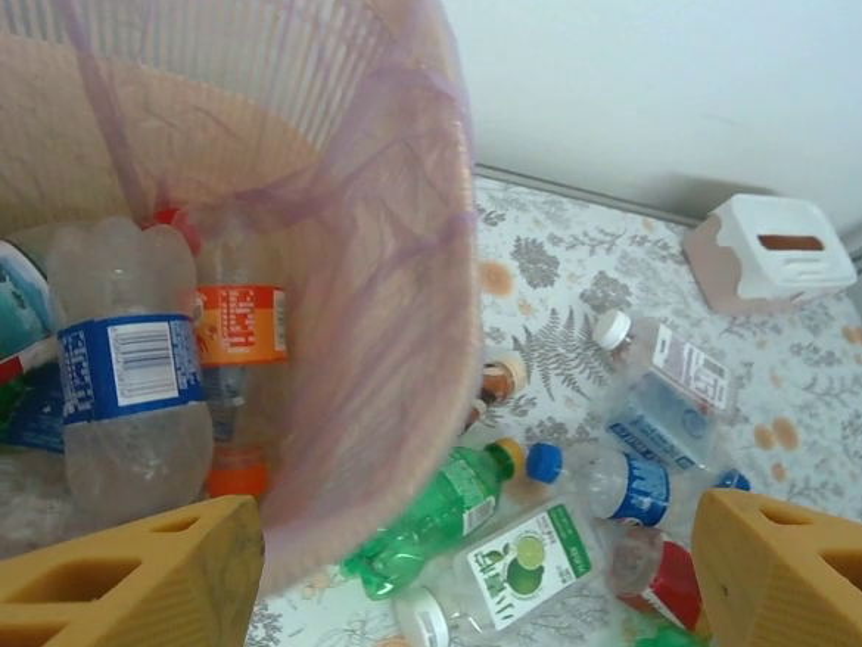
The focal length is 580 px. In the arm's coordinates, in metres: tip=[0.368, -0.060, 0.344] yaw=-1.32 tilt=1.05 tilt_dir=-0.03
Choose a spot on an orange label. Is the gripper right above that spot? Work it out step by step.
Orange label: pixel (240, 326)
Where the gripper would land: (242, 619)
Error right in the image ≈ -0.039 m
Error up in the image ≈ 0.127 m
Image right, in the arm's axes = (cos(yaw), sin(yaw)) = (cos(-1.32), sin(-1.32)) = (0.248, -0.969)
Image up, in the arm's axes = (-sin(yaw), cos(yaw)) = (0.969, 0.248)
Move = error right · image right + error up · image up = -0.039 · (0.248, -0.969) + 0.127 · (0.969, 0.248) = (0.113, 0.069) m
New position = tip + move = (0.368, -0.060) + (0.113, 0.069) = (0.481, 0.009) m
Distance to move = √(0.113² + 0.069²) = 0.132 m
Lined up (within 0.02 m)? 0.132 ≥ 0.02, so no
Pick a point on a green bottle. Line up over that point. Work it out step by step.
Green bottle: pixel (460, 497)
Where the gripper would land: (242, 619)
Error right in the image ≈ 0.122 m
Error up in the image ≈ 0.073 m
Image right, in the arm's axes = (cos(yaw), sin(yaw)) = (cos(-1.32), sin(-1.32)) = (0.248, -0.969)
Image up, in the arm's axes = (-sin(yaw), cos(yaw)) = (0.969, 0.248)
Move = error right · image right + error up · image up = 0.122 · (0.248, -0.969) + 0.073 · (0.969, 0.248) = (0.101, -0.100) m
New position = tip + move = (0.368, -0.060) + (0.101, -0.100) = (0.469, -0.160) m
Distance to move = √(0.101² + (-0.100)²) = 0.142 m
Lined up before moving (within 0.02 m)? 0.142 ≥ 0.02, so no
